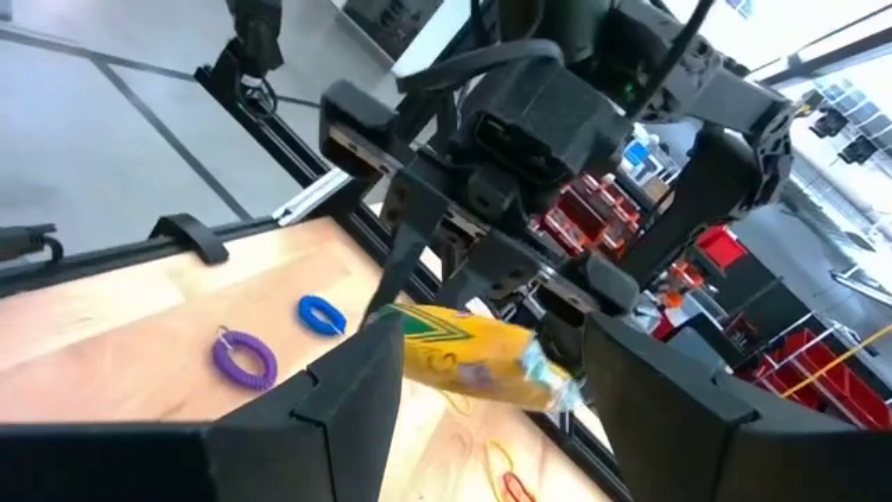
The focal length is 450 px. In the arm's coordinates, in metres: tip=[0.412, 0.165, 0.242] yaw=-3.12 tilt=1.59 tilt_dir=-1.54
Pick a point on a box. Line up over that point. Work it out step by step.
Box: pixel (474, 359)
Spot straight below the gripper: below the image
Gap right in the image: about 0.012 m
Gap up in the image: about 0.022 m
Image right, in the arm's axes = (cos(yaw), sin(yaw)) = (cos(-3.12), sin(-3.12)) = (-1.000, -0.022)
Image up, in the arm's axes = (-sin(yaw), cos(yaw)) = (0.022, -1.000)
Move = gap right * image right + gap up * image up = 0.012 * (-1.000, -0.022) + 0.022 * (0.022, -1.000) = (-0.012, -0.022) m
New position = tip + move = (0.412, 0.165) + (-0.012, -0.022) = (0.400, 0.143) m
Length of the move = sqrt((-0.012)^2 + (-0.022)^2) = 0.025 m
Already lined up (within 0.02 m)? 0.025 >= 0.02, so no
